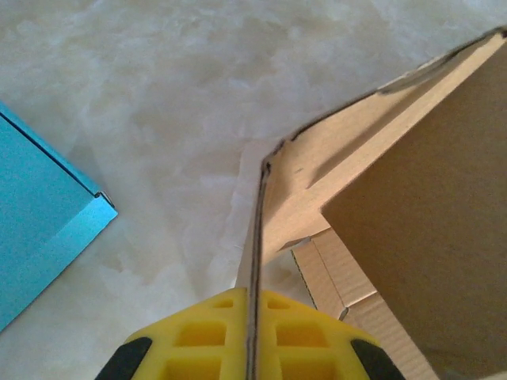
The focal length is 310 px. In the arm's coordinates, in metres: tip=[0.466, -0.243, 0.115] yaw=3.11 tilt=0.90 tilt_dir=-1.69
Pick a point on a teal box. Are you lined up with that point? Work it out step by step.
Teal box: pixel (40, 229)
Where the gripper would land, going straight down: (230, 321)
Offset right in the image ≈ -0.101 m
Offset up in the image ≈ 0.040 m
Image right, in the arm's axes = (cos(yaw), sin(yaw)) = (cos(3.11), sin(3.11)) = (-1.000, 0.032)
Image up, in the arm's axes = (-sin(yaw), cos(yaw)) = (-0.032, -1.000)
Move = offset right × image right + offset up × image up = -0.101 × (-1.000, 0.032) + 0.040 × (-0.032, -1.000) = (0.100, -0.043) m
Goal = tip + move = (0.466, -0.243) + (0.100, -0.043) = (0.566, -0.286) m
Length of the move = √(0.100² + (-0.043)²) = 0.109 m
Lined up (within 0.02 m)? 0.109 ≥ 0.02, so no
